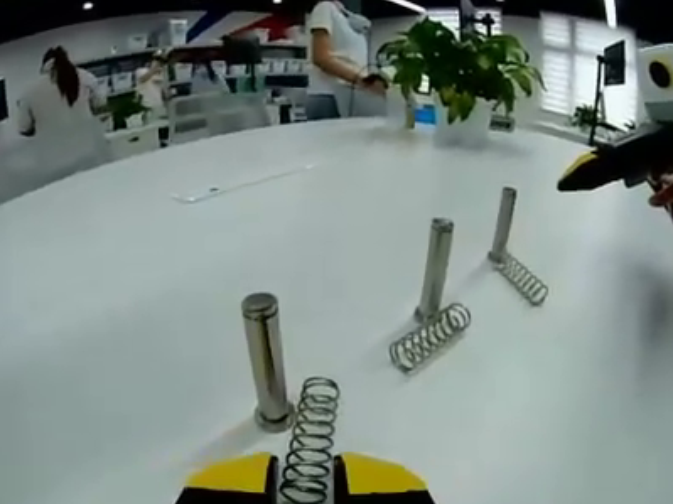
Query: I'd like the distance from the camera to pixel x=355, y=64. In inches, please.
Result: 56.2
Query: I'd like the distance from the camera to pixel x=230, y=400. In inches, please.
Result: 5.7
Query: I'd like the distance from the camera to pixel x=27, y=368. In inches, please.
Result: 5.8
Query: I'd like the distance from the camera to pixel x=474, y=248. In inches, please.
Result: 11.3
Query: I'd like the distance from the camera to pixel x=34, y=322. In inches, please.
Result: 7.4
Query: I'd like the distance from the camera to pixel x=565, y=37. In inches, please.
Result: 149.0
